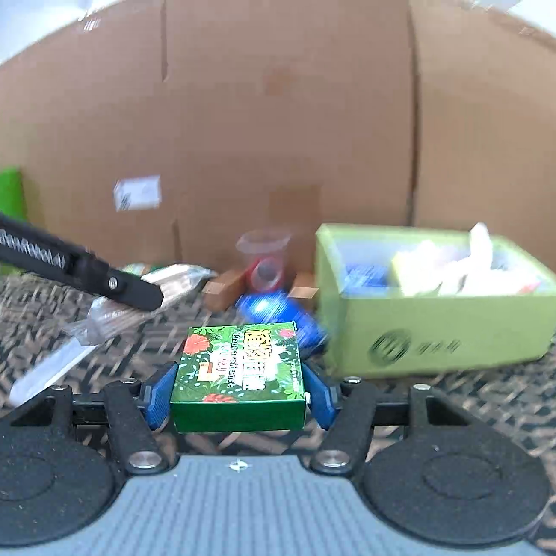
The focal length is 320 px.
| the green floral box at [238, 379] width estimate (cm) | 5 |
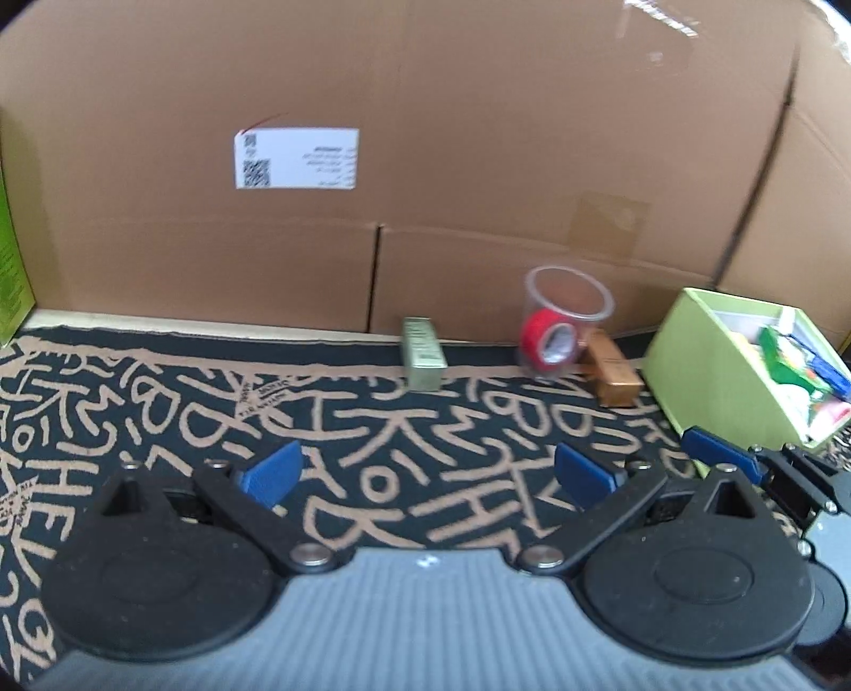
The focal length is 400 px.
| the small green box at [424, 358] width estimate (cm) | 3 |
